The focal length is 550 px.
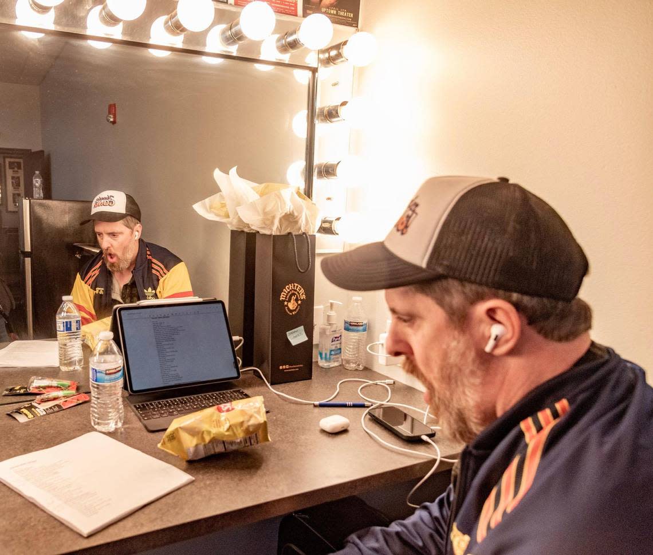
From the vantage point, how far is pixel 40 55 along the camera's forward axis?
4.41ft

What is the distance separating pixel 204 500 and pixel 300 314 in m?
0.67

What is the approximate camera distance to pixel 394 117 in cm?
159

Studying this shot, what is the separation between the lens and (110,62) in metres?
1.42

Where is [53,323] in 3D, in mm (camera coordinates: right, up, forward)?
(-731, -124, 1462)

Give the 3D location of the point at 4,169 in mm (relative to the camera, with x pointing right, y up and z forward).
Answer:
(-779, 260, 1320)

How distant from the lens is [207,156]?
1.56 metres

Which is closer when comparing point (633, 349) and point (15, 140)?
point (633, 349)

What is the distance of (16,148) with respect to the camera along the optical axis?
1.32 meters

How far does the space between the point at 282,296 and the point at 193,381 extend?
1.04ft

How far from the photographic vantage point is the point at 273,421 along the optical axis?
1.24 meters

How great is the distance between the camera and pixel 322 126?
5.72 feet

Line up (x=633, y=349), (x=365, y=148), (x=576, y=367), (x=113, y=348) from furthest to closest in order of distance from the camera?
(x=365, y=148), (x=113, y=348), (x=633, y=349), (x=576, y=367)

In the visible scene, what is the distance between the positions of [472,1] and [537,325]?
3.09 ft

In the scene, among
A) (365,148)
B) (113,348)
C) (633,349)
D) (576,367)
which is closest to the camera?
(576,367)

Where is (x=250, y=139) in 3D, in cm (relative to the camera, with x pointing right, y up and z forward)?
(-23, 42, 165)

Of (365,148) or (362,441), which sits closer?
(362,441)

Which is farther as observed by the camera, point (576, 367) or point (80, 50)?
point (80, 50)

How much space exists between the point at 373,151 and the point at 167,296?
29.6 inches

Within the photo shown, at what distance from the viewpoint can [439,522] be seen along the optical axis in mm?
1019

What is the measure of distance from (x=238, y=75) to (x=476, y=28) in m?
0.68

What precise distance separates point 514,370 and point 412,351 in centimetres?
17

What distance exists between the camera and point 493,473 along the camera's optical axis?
709mm
